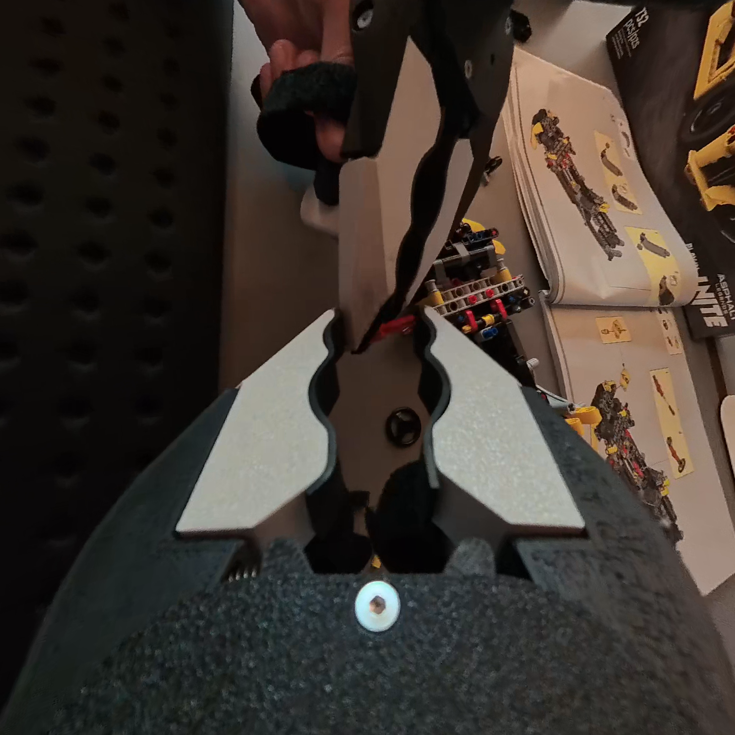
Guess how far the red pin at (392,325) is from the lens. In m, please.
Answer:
0.138 m
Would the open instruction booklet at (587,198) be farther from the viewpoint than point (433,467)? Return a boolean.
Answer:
True
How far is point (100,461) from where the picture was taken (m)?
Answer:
0.150 m
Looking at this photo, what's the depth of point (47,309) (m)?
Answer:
0.151 m
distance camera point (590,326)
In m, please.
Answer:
0.309 m
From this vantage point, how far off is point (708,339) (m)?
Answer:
0.396 m
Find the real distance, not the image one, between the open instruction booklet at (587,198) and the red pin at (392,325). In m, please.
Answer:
0.321 m
